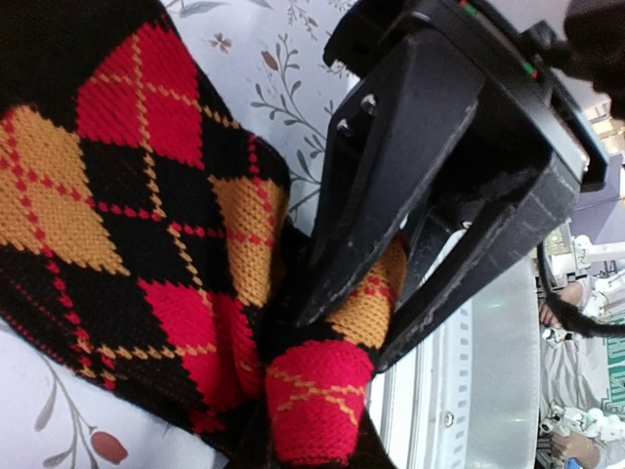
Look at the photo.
For this image, is point (x=232, y=262) less than 40 mm away from the camera?
Answer:
no
Check whether the socks at (x=146, y=196) lies at a greater depth than point (x=315, y=109).
Answer:
no
what is distance of point (x=89, y=128) to the camera
A rough figure will do.
Answer:
approx. 64 mm
Distance of the socks at (x=146, y=196) relative to point (x=146, y=383)? A rough figure will do.
Answer:
approx. 44 mm
Estimate the camera's range to point (x=308, y=329). A rough figure will do.
Answer:
approx. 78 mm
Work out how far point (x=216, y=380) is from the camera's viewpoint. A rough figure will do.
Answer:
approx. 77 mm
